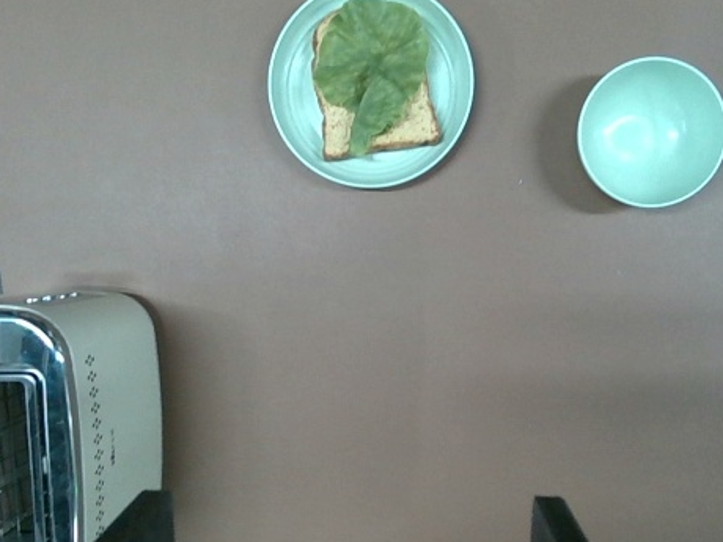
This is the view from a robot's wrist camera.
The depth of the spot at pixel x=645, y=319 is 0.60 metres.
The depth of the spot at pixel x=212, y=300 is 0.64 metres.
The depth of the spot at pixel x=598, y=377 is 0.61 metres.
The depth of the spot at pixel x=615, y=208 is 0.60 metres.
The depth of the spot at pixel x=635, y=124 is 0.58 metres.
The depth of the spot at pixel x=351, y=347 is 0.63 metres.
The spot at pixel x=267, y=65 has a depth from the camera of 0.63 metres.
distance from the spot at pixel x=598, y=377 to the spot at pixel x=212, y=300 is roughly 0.41 metres
